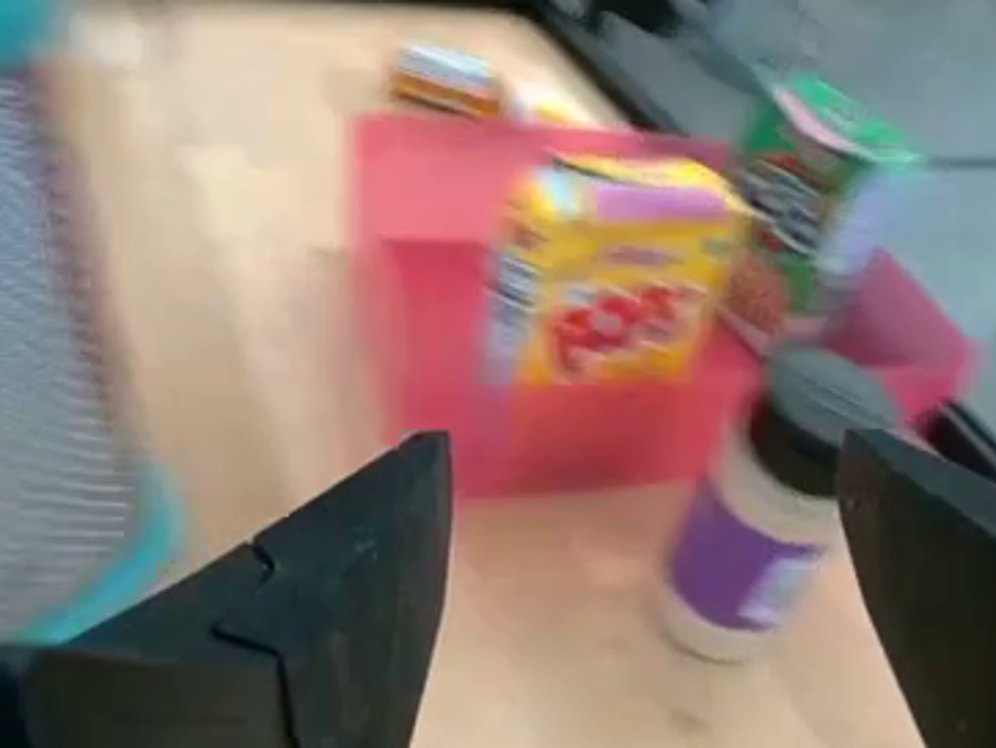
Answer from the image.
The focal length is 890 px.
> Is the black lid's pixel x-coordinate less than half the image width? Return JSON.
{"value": "no"}
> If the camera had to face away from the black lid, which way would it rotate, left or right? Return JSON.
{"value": "left"}
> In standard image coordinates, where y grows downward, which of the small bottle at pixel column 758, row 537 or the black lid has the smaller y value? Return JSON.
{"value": "the black lid"}
